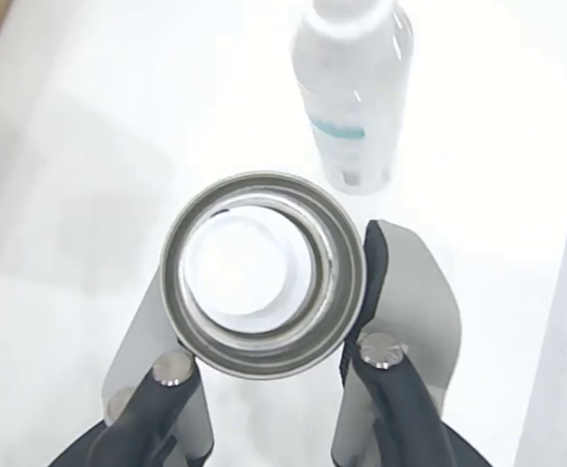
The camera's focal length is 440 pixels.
Query: Tell which is farther away: the white bottle at [354, 77] or the spot at pixel [122, 3].
Result: the spot at pixel [122, 3]
Query: Tell which is farther away: the can at [262, 277] or the spot at pixel [33, 228].
Result: the spot at pixel [33, 228]
Query: Tell which is farther away: the spot at pixel [151, 446] or the spot at pixel [234, 465].
Result: the spot at pixel [234, 465]
Query: Tell which is farther away: the spot at pixel [67, 176] or the spot at pixel [425, 95].
Result: the spot at pixel [67, 176]
Query: What is the distance between the camera and the spot at pixel [343, 188]?
Result: 0.218 m
Query: Distance of the white bottle at [354, 77] relative to the can at [262, 277]?
Result: 0.076 m
